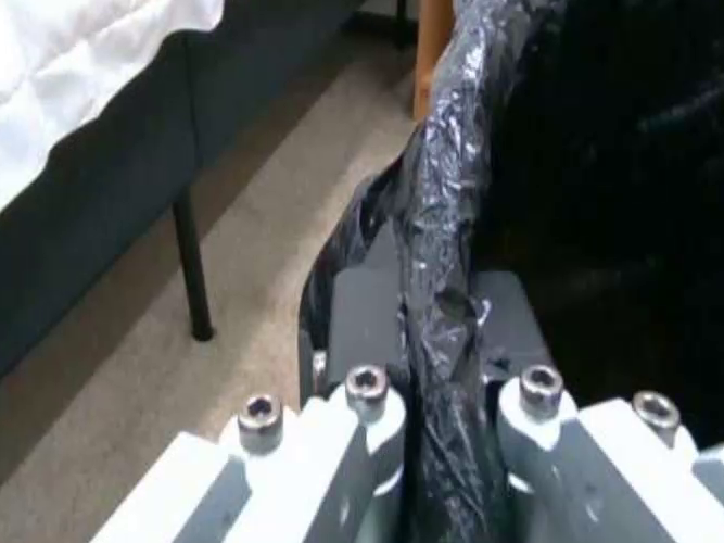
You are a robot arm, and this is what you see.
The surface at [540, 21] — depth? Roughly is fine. About 14 centimeters.
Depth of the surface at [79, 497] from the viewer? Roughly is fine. The camera is 55 centimeters from the surface at [79, 497].
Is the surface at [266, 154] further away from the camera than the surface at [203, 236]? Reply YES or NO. YES
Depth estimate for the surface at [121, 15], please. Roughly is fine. 36 centimeters, roughly.
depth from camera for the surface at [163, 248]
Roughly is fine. 82 centimeters.
